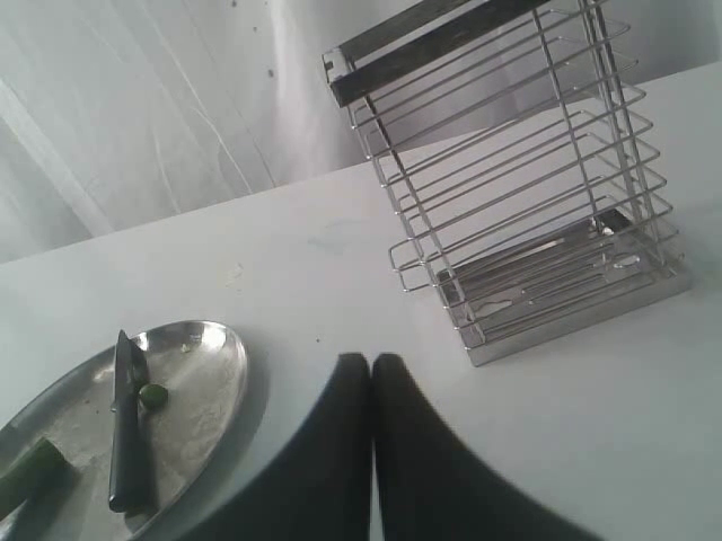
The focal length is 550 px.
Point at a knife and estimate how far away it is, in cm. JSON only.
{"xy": [131, 493], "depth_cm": 39.2}
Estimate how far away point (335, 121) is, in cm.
86.8
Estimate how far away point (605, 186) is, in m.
0.532
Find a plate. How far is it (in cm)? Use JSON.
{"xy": [196, 357], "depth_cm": 52.6}
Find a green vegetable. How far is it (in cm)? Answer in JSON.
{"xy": [153, 395], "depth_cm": 48.6}
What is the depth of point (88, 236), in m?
1.097
